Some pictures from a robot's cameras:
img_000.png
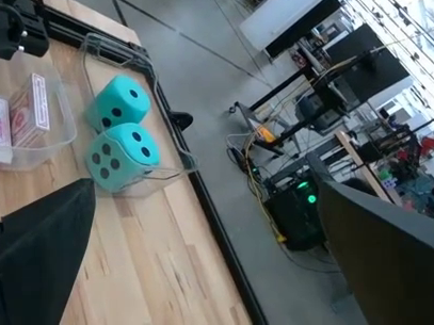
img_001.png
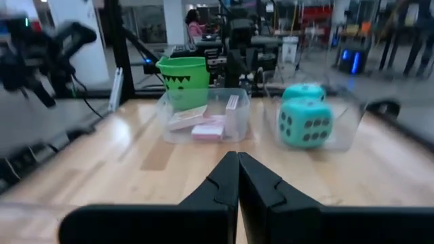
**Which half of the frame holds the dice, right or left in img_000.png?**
left

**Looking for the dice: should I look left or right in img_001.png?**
right

